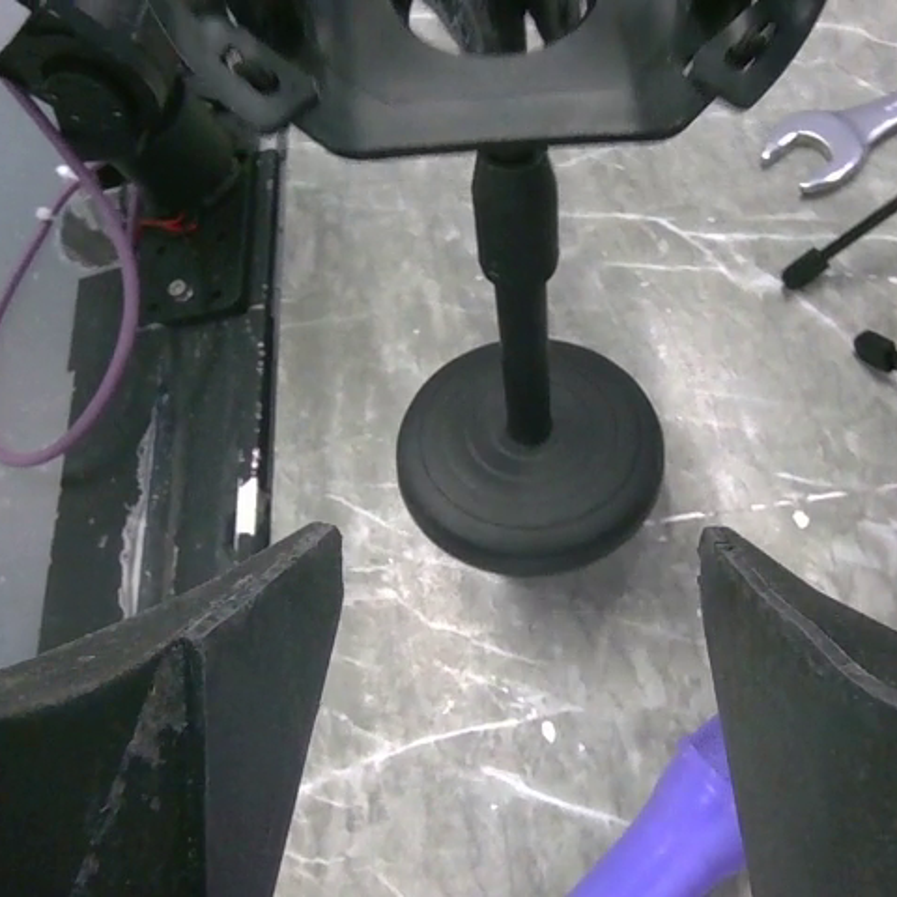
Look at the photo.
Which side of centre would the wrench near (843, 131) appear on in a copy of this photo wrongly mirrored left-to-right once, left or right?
left
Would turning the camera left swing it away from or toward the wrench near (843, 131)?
away from
